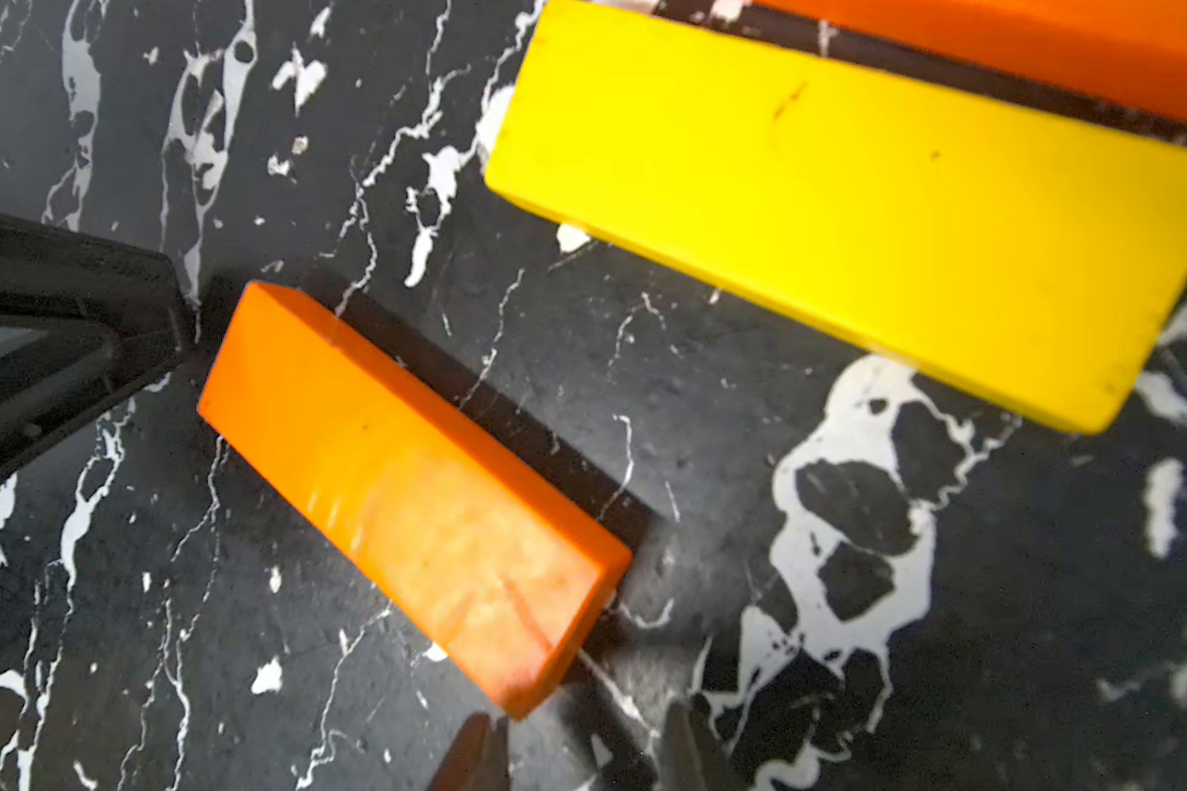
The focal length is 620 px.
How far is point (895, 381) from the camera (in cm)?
9.0
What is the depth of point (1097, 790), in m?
0.080
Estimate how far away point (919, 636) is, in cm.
8.8
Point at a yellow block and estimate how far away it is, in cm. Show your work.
Location: (975, 234)
Opposite edges: (520, 77), (1173, 304)
Span in pixels = √((1173 - 520)² + (304 - 77)²) = 691 px
Actual span ≈ 8.7 cm
Distance = focal length × actual span / span in pixels = 620 × 8.7 / 691 = 7.8 cm
